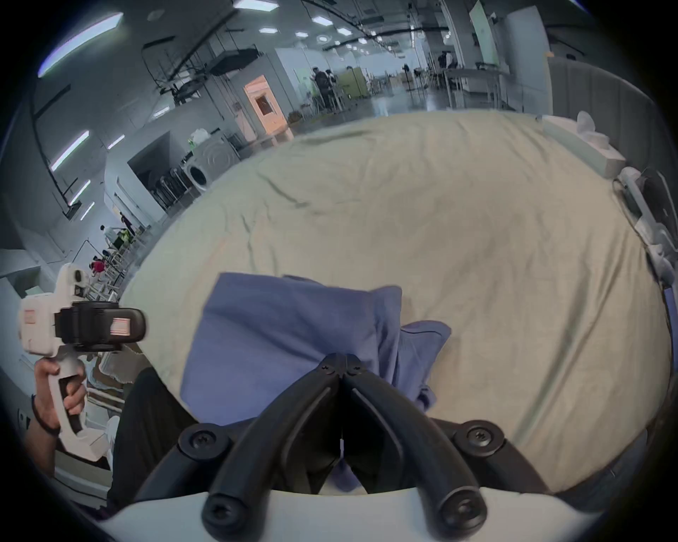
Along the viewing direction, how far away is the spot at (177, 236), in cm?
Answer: 60.2
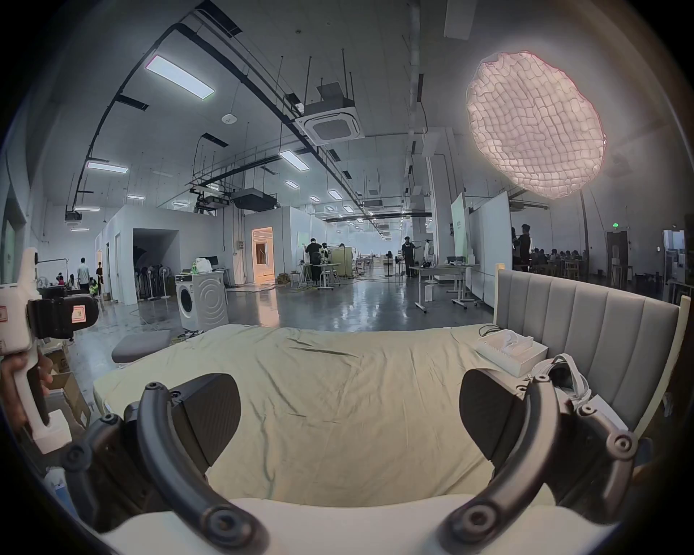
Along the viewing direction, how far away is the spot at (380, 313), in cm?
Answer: 346.2
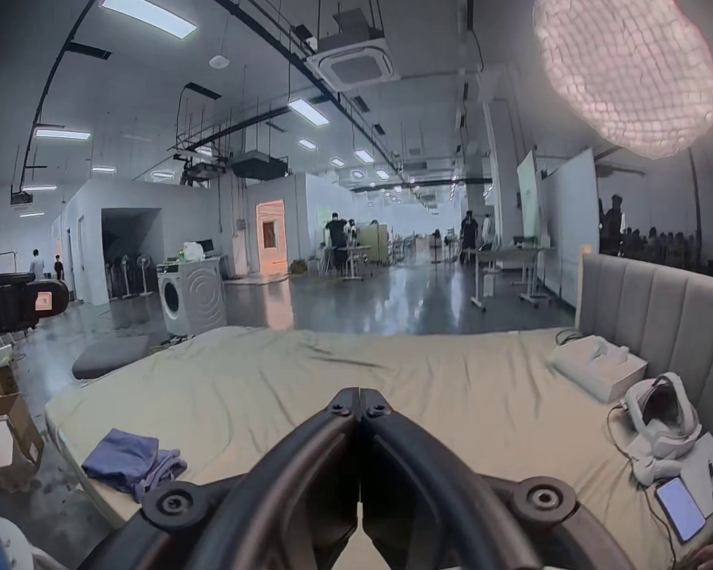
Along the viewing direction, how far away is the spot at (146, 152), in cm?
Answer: 567.2
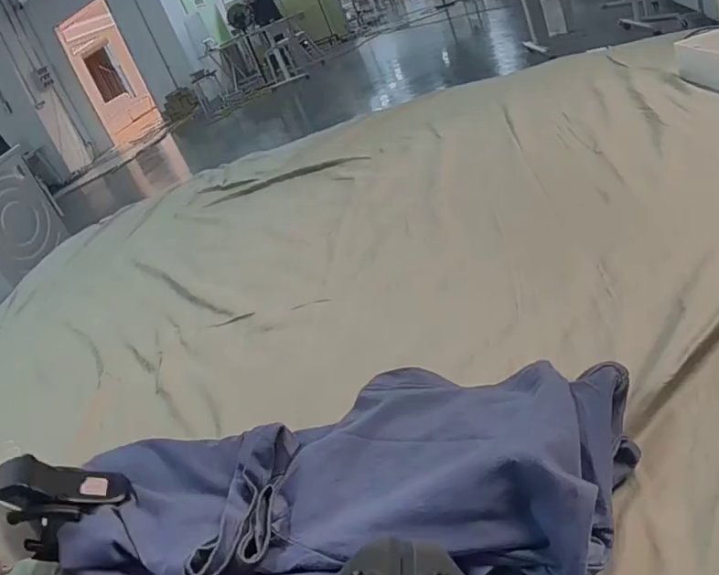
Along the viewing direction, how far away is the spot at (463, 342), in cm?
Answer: 42.4
